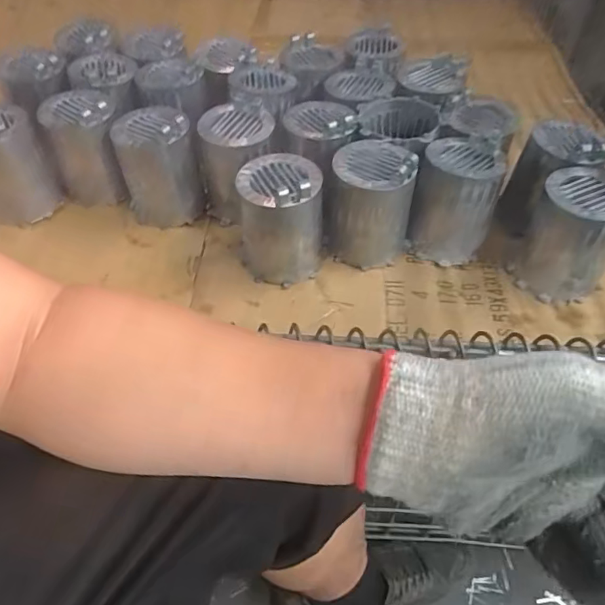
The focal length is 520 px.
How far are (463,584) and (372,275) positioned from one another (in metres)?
0.47

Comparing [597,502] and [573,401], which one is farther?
[597,502]

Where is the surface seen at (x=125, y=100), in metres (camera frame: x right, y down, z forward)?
(-0.224, -0.255, 0.653)

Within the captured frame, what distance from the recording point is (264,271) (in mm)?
575

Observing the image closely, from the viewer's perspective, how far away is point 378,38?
70.1cm

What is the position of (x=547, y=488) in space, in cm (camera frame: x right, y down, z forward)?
(11.8, 8.9, 24.8)

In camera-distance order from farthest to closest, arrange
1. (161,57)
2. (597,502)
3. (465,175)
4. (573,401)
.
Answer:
(161,57) → (465,175) → (597,502) → (573,401)

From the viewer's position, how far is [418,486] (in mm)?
240

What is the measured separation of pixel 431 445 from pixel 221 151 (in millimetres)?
438

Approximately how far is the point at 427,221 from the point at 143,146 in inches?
12.57

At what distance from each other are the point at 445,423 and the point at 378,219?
0.32m

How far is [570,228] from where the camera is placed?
1.596ft

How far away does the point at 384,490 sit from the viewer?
25.0cm

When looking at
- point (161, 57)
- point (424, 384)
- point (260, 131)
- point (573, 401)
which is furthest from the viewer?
point (161, 57)

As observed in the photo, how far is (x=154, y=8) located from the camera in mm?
1154

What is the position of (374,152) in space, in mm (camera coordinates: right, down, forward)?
(76, -157, 542)

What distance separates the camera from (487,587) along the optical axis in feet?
2.34

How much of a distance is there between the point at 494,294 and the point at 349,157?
0.21m

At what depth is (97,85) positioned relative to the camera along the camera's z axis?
2.104 feet

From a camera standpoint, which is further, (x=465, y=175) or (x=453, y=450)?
(x=465, y=175)

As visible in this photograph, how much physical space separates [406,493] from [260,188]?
34.9 cm

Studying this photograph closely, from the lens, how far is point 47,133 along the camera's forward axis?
0.60 m
